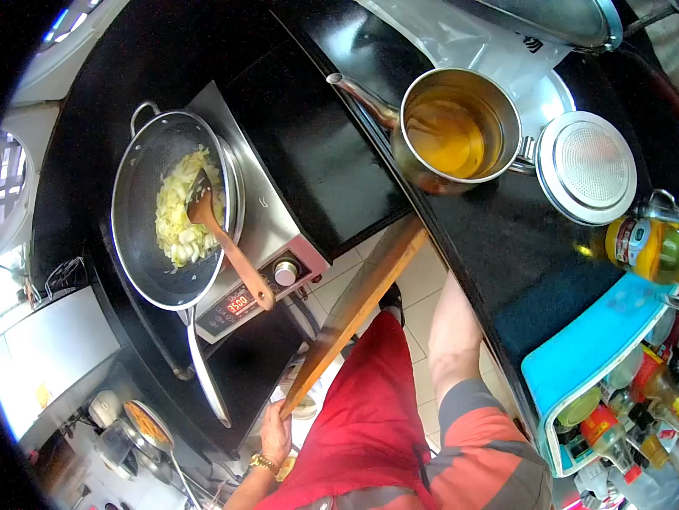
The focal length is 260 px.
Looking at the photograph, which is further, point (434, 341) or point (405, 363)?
point (405, 363)

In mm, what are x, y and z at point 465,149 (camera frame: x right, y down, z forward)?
(148, -130, 270)

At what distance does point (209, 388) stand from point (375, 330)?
25.14 inches

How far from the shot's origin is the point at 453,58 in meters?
0.24

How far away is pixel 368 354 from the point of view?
76.8cm

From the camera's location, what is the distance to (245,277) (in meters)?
0.31

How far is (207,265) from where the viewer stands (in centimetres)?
43.8

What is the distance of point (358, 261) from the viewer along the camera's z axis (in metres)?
1.22

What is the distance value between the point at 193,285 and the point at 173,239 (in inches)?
3.79

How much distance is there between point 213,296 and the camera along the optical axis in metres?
0.46

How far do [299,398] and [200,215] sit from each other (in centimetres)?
39.0

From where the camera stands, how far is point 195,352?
350 mm

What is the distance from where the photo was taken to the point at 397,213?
1.537 ft

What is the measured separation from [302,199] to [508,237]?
1.370 ft

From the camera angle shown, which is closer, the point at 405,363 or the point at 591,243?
the point at 591,243

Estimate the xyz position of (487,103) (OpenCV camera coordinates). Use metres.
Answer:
(0.139, -0.153, 0.195)

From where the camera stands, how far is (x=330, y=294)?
1286 mm

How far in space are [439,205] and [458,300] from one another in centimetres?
15.6

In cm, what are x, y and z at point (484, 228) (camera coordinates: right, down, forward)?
(18.8, -3.6, 30.3)

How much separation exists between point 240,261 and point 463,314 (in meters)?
0.33
